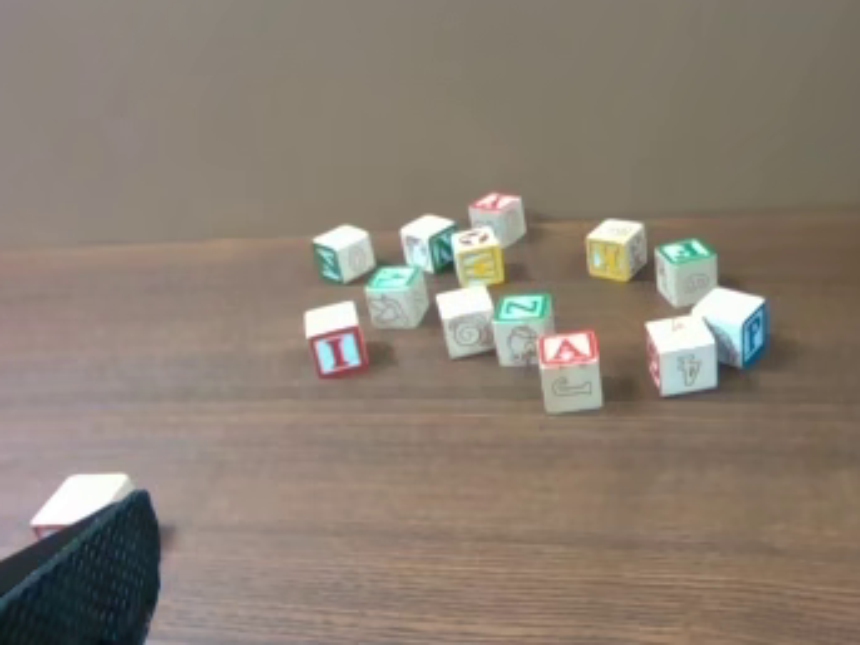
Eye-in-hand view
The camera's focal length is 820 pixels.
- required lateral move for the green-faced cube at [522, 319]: left
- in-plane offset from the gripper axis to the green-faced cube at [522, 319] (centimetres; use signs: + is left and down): [1.8, 15.5]
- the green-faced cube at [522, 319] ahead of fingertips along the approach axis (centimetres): 32.6
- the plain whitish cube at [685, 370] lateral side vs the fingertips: right
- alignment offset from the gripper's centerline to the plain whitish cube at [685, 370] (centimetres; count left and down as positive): [-6.7, 16.0]
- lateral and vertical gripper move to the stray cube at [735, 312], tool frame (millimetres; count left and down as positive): [-97, 142]
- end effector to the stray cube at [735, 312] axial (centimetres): 31.1
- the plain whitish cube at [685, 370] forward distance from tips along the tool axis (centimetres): 28.3
